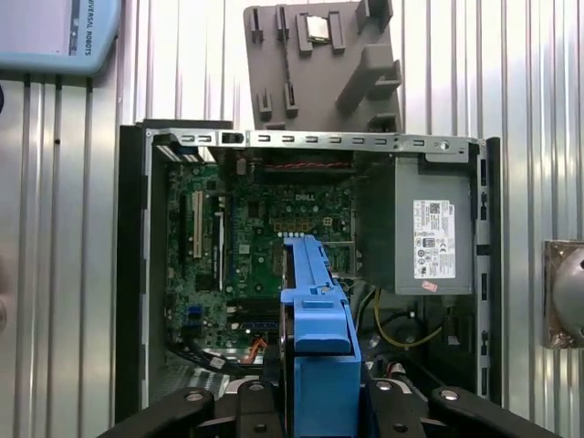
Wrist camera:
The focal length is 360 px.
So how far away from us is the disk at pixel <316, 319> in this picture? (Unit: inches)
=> Around 5 inches.
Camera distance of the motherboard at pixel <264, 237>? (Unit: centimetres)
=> Around 48 centimetres.
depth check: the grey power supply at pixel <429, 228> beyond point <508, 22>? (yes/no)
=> No.
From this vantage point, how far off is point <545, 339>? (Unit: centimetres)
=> Around 53 centimetres.
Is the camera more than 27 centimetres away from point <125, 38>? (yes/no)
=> Yes.
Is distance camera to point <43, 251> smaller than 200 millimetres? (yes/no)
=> No.
